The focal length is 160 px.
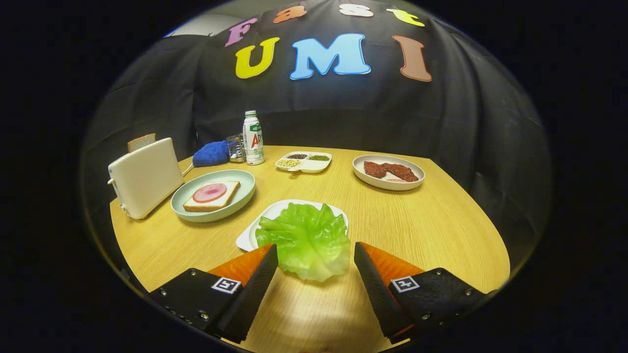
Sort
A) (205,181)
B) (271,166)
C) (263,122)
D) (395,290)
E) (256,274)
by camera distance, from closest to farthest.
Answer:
(395,290) < (256,274) < (205,181) < (271,166) < (263,122)

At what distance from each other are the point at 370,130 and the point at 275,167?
1.402 ft

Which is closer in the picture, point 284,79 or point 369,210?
point 369,210

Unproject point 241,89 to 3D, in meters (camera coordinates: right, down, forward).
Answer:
(-0.432, -0.602, 0.679)

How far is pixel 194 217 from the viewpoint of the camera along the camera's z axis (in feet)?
0.64

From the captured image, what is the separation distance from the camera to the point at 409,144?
58.6cm

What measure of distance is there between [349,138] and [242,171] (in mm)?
481

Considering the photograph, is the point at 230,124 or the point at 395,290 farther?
the point at 230,124

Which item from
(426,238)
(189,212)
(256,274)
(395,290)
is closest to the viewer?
(395,290)

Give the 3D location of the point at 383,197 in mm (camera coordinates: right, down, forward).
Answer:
(132, 35, 305)

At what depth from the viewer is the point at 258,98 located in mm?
686

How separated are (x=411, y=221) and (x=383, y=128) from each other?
0.50m

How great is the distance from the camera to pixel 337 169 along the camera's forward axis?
0.44 meters

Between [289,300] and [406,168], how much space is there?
0.45 m

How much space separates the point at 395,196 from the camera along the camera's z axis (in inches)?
12.11

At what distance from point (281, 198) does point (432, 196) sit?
0.33 metres

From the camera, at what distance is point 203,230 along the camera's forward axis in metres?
0.20

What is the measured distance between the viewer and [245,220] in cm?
24.0

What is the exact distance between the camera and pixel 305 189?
341 mm

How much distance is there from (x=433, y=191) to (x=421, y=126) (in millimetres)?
387

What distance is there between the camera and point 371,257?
0.11 m

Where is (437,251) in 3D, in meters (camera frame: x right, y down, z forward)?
(0.171, 0.113, 0.162)

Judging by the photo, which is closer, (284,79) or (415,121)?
(415,121)
